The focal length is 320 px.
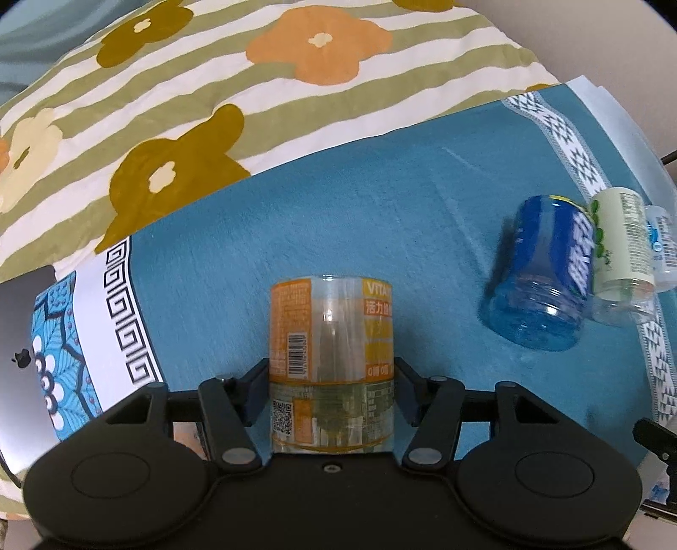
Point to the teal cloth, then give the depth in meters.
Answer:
(339, 220), 0.208 meters

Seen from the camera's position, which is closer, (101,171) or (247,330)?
(247,330)

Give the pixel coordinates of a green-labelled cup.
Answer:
(622,246)

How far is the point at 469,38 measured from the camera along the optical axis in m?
0.45

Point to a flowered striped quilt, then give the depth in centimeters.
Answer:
(254, 85), 44.1 centimeters

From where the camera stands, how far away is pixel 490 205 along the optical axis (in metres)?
0.21

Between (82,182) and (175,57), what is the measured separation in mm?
311

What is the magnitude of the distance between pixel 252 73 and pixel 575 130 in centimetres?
50.8

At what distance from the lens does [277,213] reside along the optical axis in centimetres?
20.8

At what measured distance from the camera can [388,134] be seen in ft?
0.79

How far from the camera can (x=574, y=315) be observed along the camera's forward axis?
13.8cm

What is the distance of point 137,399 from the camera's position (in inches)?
3.24

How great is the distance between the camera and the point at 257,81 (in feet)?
1.46

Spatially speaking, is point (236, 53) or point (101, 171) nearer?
point (101, 171)

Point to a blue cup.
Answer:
[546,271]

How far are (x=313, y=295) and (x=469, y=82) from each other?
1.789ft

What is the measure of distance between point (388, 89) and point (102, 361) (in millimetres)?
545

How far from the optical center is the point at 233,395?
0.10 meters

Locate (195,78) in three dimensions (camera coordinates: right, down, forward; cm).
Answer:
(-25.2, -39.6, 44.0)

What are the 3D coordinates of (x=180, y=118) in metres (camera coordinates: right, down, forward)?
(-0.254, -0.293, 0.425)

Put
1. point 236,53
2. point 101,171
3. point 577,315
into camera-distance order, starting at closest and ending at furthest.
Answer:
point 577,315
point 101,171
point 236,53

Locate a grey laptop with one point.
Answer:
(21,360)

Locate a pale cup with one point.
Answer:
(662, 250)
